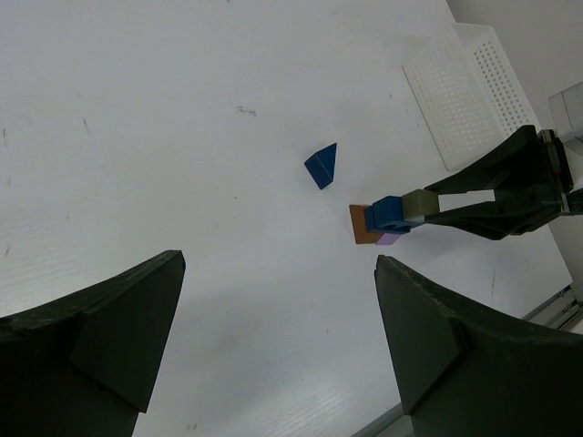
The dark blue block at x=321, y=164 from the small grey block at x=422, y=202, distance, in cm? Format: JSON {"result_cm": 12.3}
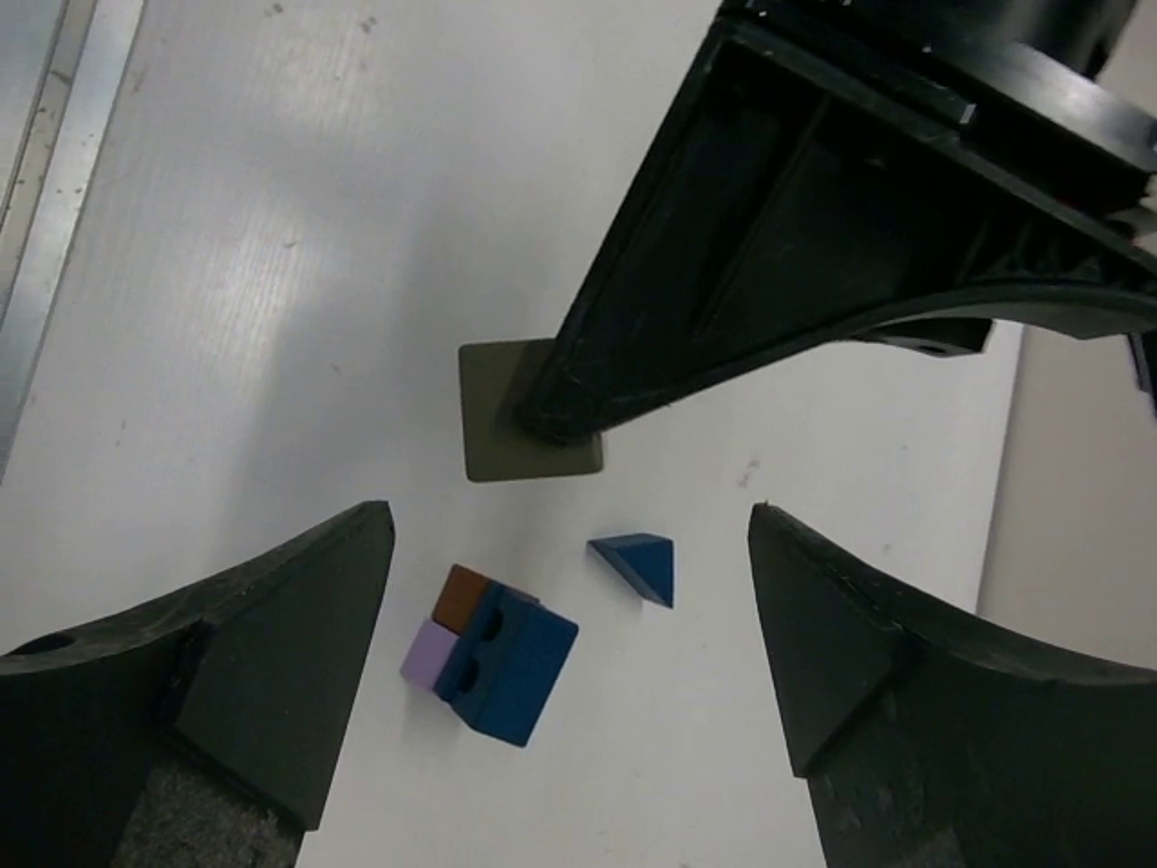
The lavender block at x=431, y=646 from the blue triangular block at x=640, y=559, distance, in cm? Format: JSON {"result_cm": 12.1}
